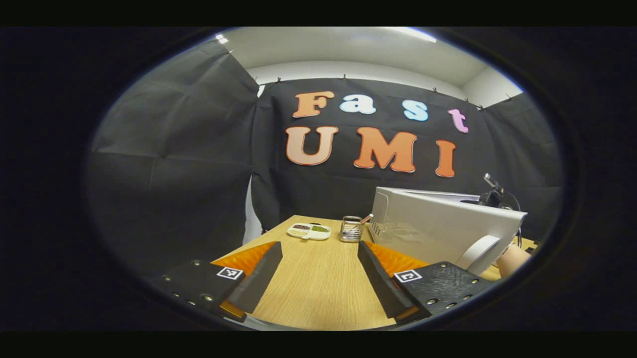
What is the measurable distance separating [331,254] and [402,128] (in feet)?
3.007

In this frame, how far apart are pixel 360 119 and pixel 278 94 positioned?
0.700m

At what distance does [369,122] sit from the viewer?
90.4 cm

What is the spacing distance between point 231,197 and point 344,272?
0.835 meters

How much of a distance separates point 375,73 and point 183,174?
1771 millimetres

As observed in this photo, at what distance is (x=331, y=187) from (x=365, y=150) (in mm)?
320

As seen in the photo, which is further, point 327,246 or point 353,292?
point 327,246

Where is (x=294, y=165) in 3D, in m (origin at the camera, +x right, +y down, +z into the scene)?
(-0.150, -0.114, 0.981)

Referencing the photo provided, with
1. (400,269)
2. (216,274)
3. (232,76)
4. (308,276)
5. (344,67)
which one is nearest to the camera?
(216,274)

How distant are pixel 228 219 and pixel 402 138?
123.4 cm

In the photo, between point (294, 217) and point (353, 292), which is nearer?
point (353, 292)

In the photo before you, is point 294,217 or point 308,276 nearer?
point 308,276

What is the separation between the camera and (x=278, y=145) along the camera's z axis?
103.6 cm

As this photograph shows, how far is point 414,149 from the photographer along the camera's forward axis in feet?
2.756

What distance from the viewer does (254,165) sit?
1.047 metres

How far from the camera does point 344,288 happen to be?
26.9cm

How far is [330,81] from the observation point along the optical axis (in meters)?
1.023

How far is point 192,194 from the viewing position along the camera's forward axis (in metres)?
0.596

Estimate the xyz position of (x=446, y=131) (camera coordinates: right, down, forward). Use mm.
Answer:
(910, -410, 801)

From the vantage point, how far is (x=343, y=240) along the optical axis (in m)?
0.563

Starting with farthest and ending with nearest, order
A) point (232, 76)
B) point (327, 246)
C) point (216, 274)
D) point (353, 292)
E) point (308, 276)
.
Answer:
point (232, 76) → point (327, 246) → point (308, 276) → point (353, 292) → point (216, 274)

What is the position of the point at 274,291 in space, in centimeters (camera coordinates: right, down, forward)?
(-8.6, 24.3, 23.4)

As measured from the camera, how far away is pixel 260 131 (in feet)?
3.485
